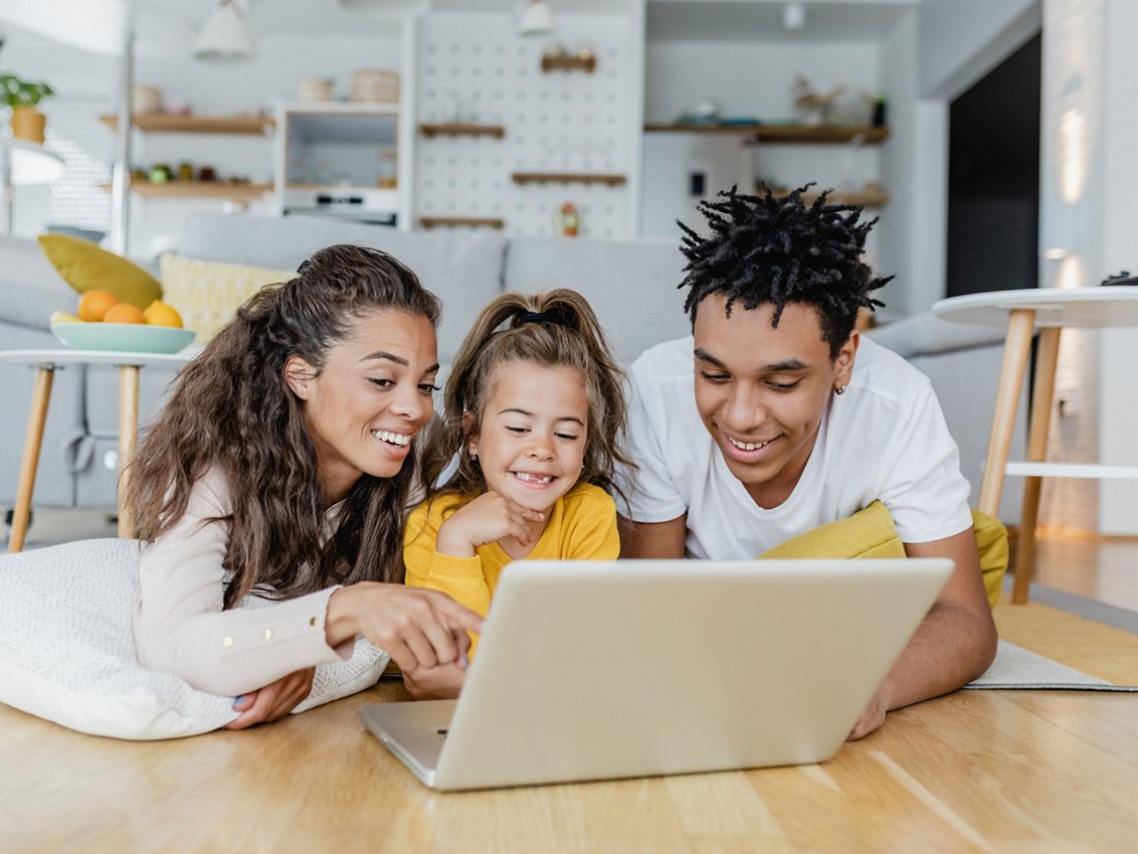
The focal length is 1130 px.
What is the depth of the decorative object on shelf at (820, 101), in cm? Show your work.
Opposite edges: (794, 77), (843, 92)
Physical size: about 28.6 cm
Size in pixels = sqrt((843 - 794)^2 + (92 - 77)^2) = 51 px
Depth = focal length * physical size / size in pixels = 1130 * 28.6 / 51 = 633.7 cm
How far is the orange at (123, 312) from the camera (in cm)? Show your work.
Opposite edges: (103, 318), (145, 319)
Physical size: about 7.8 cm
Size in pixels = sqrt((145 - 103)^2 + (319 - 318)^2) = 42 px
Depth = focal length * physical size / size in pixels = 1130 * 7.8 / 42 = 209.9 cm
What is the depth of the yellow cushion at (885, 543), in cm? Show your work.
Opposite edges: (764, 552), (999, 600)
Physical size: about 30.4 cm
Size in pixels = sqrt((999 - 764)^2 + (600 - 552)^2) = 240 px
Depth = focal length * physical size / size in pixels = 1130 * 30.4 / 240 = 143.1 cm
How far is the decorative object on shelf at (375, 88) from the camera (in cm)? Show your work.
Opposite edges: (350, 86), (400, 86)
Physical size: about 26.8 cm
Size in pixels = 400 - 350 = 50 px
Depth = focal length * physical size / size in pixels = 1130 * 26.8 / 50 = 605.7 cm
